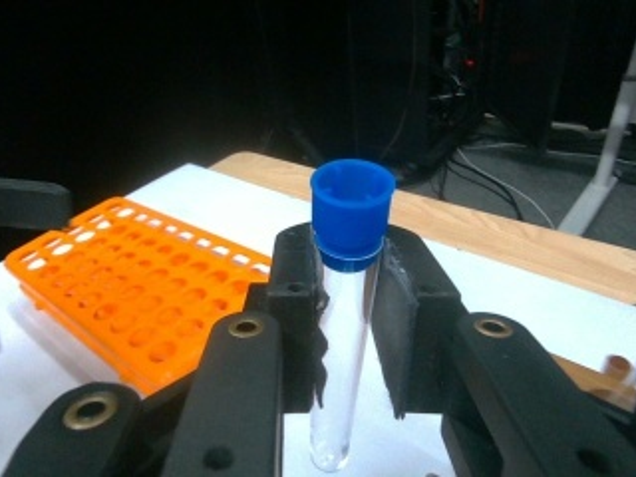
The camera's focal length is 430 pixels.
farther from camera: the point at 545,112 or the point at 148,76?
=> The point at 545,112, it's more distant.
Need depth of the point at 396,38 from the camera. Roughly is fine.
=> That's 134 centimetres.
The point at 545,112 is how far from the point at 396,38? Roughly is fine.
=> About 57 centimetres, straight-line.
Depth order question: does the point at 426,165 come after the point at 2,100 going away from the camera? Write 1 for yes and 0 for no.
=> 1
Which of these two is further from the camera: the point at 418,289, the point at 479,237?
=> The point at 479,237.
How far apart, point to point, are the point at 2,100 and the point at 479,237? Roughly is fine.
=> Close to 100 centimetres.
